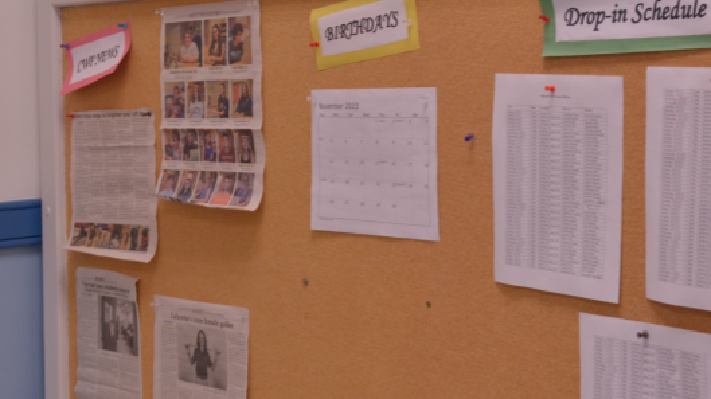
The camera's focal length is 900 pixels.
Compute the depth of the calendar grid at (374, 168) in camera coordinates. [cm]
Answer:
126 cm.
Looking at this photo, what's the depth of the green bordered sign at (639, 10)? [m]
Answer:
1.08 m.
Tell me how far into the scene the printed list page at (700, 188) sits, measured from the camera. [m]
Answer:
1.04 m.
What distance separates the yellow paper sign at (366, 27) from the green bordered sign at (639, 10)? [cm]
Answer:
39 cm.
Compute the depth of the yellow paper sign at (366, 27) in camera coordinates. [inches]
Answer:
50 in.
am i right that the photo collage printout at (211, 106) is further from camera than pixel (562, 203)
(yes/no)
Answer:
Yes.
